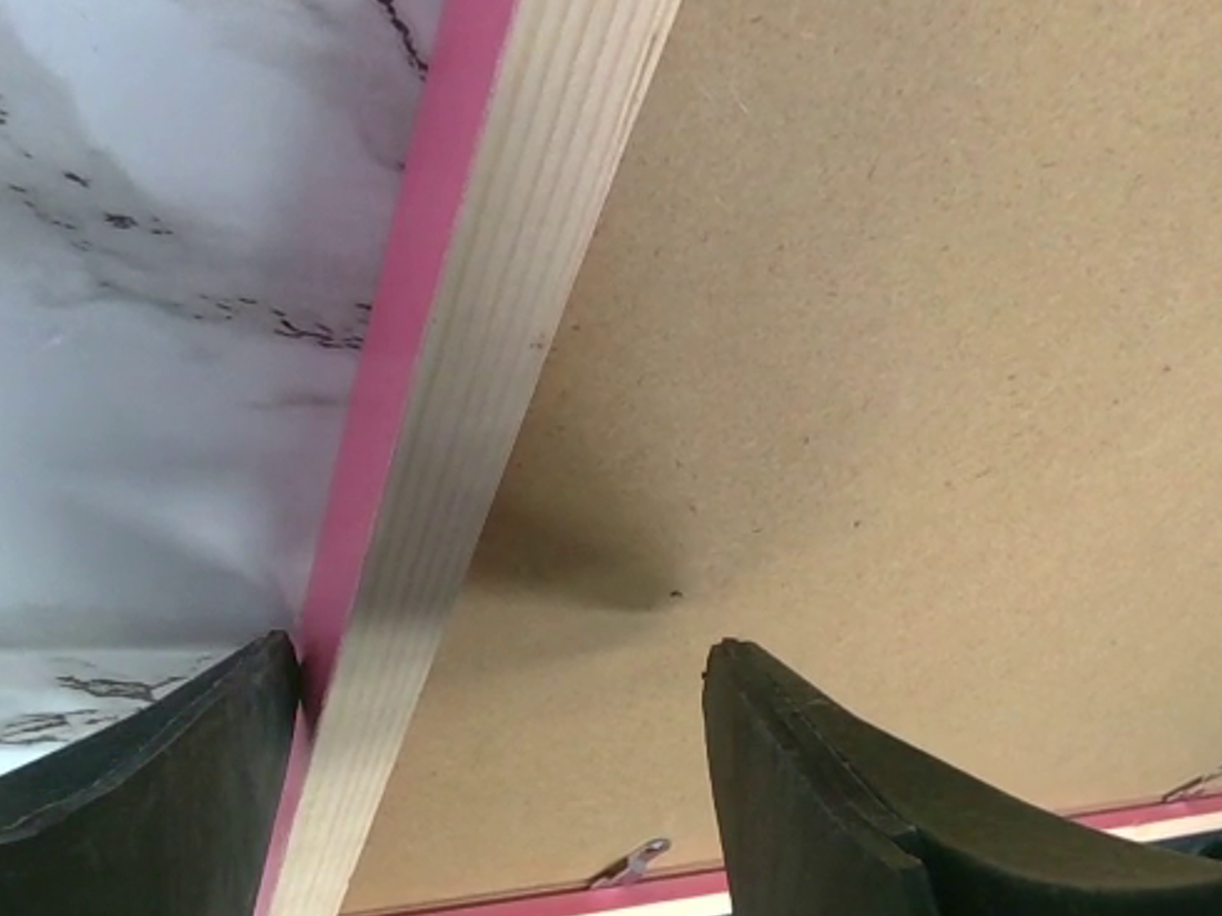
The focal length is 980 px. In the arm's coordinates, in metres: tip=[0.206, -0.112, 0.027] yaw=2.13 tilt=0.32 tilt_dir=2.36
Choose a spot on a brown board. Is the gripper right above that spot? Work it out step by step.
Brown board: at (937, 394)
Spot straight below the gripper: (493, 627)
Error right in the image ≈ 0.071 m
Error up in the image ≈ 0.029 m
Image right, in the arm's axes = (cos(yaw), sin(yaw)) = (cos(2.13), sin(2.13)) = (-0.531, 0.848)
Image up, in the arm's axes = (-sin(yaw), cos(yaw)) = (-0.848, -0.531)
Move = error right · image right + error up · image up = 0.071 · (-0.531, 0.848) + 0.029 · (-0.848, -0.531) = (-0.062, 0.045) m
New position = tip + move = (0.206, -0.112) + (-0.062, 0.045) = (0.144, -0.067) m
Length of the move = √((-0.062)² + 0.045²) = 0.077 m
Lined up (within 0.02 m)? 0.077 ≥ 0.02, so no
